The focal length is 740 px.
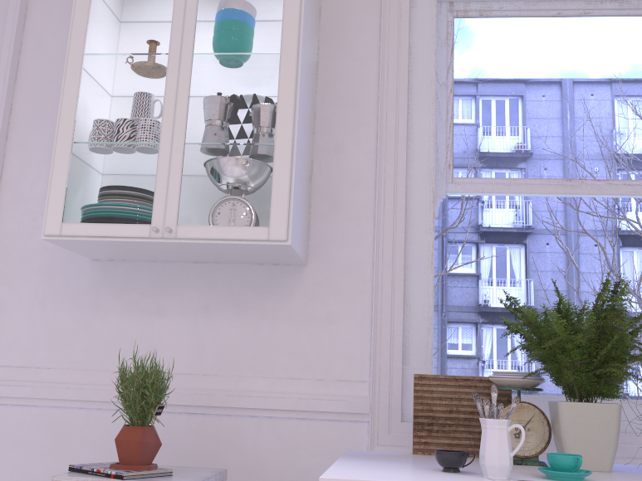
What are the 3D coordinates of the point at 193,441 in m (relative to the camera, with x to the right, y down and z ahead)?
(-0.45, 0.70, 2.62)

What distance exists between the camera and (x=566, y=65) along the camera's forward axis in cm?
289

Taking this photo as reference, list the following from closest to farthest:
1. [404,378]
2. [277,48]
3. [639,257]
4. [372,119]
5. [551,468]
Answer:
[551,468] < [277,48] < [404,378] < [372,119] < [639,257]

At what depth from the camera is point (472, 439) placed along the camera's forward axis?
2.22m

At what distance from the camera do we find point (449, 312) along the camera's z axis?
5903mm

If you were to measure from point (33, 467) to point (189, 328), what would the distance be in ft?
2.39

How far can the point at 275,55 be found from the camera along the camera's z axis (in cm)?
244

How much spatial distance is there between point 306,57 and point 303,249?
68 centimetres

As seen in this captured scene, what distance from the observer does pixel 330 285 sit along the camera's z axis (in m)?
2.67

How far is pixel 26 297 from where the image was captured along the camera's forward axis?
2.79 metres

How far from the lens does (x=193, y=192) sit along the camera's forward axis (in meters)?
2.38

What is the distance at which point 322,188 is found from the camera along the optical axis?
2.75m

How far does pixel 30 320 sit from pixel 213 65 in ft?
3.88

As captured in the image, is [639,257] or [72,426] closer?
[72,426]

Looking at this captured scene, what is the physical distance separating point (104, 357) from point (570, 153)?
1911mm

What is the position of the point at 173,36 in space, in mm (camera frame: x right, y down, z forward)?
(-505, -696, 2501)

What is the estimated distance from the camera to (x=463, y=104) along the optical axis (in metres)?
2.90

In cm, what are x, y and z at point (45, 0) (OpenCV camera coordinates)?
(-114, -100, 304)

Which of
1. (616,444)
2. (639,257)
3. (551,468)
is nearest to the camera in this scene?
(551,468)

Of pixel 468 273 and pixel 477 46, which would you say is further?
pixel 468 273

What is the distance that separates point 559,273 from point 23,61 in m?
4.35

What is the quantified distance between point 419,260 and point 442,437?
0.69m
